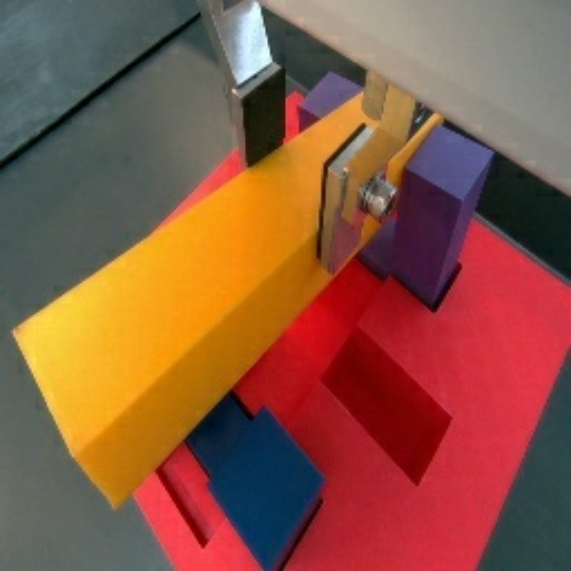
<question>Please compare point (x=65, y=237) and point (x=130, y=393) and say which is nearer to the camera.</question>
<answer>point (x=130, y=393)</answer>
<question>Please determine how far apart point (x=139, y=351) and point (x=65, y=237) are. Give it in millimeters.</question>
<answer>268</answer>
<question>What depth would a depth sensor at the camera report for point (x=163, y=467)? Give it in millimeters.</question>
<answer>188</answer>
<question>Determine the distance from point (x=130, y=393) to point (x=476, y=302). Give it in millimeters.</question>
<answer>194</answer>
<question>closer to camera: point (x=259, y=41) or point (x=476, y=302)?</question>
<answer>point (x=259, y=41)</answer>
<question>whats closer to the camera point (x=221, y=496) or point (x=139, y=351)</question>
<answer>point (x=139, y=351)</answer>
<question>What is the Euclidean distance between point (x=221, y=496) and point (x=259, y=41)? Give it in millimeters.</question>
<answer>122</answer>
